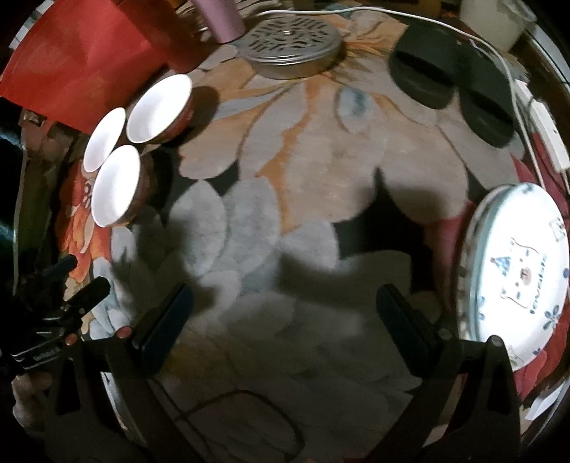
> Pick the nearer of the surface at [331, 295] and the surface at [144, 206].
surface at [331, 295]
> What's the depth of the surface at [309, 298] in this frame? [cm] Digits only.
19.0
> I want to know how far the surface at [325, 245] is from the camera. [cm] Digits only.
19.5
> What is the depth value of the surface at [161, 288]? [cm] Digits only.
22.5
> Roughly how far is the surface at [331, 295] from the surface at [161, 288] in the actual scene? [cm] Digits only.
19.3
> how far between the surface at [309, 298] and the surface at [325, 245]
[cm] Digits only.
5.1
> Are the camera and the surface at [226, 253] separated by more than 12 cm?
Yes
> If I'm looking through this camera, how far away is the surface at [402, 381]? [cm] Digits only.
15.4
